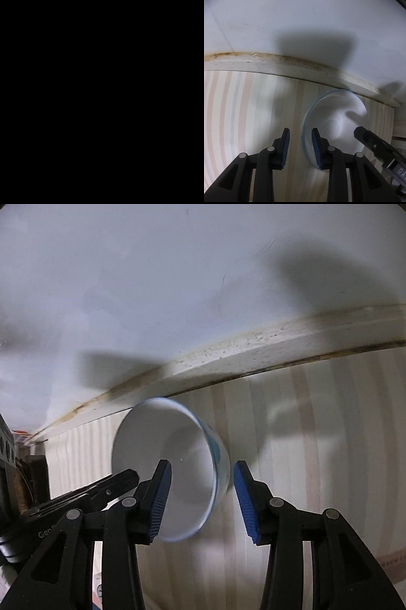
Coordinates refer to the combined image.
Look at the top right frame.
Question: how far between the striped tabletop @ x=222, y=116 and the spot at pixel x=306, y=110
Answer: 6.8in

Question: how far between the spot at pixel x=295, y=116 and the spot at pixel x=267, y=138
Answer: 2.8in

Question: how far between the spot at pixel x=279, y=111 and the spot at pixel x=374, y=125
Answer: 11.9in

